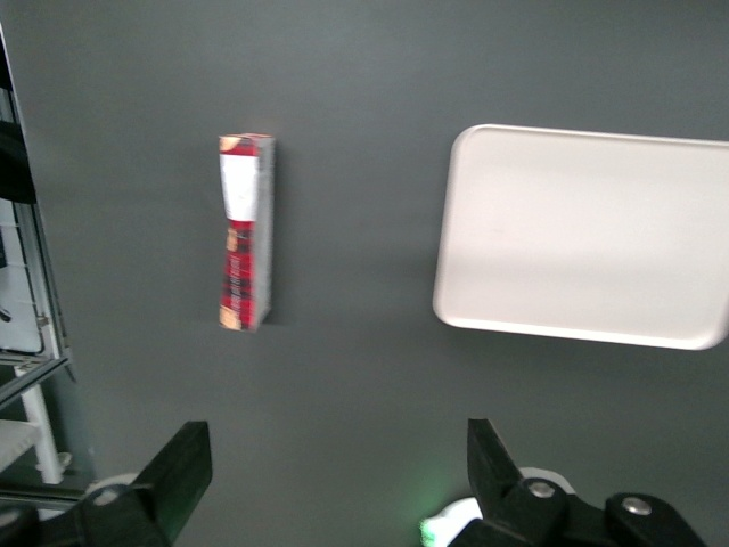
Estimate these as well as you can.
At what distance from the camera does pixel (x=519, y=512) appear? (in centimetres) 9
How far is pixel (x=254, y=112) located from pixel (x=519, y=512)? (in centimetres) 45
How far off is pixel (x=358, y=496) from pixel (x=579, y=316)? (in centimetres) 37
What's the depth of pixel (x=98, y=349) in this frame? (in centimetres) 56
